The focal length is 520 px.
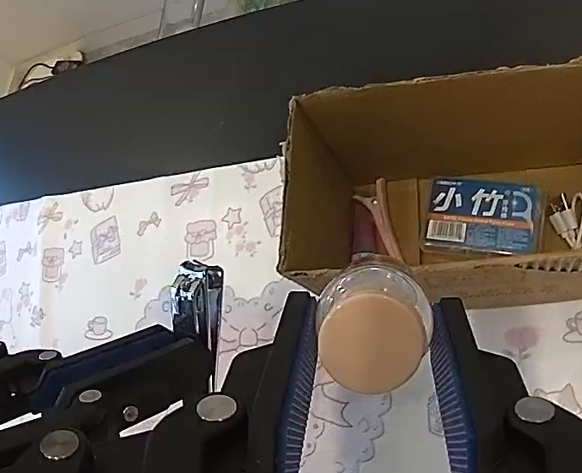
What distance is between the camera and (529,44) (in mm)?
361

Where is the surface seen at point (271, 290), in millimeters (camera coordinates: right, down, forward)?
(-15, 40, 381)

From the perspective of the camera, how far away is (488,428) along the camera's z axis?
78mm

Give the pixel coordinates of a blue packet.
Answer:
(482, 214)

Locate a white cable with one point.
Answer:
[567,218]

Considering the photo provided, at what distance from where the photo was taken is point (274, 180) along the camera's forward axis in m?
0.406

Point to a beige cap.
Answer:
(372,332)

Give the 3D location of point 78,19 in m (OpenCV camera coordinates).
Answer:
(-0.774, -0.739, 1.610)

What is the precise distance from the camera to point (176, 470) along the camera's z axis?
7.1cm

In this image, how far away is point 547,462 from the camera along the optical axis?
6.5 cm

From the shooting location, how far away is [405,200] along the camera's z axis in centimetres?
34.8

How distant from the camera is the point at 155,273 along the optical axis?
428 millimetres

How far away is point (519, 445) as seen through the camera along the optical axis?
73 mm

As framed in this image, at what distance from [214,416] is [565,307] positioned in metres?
0.294
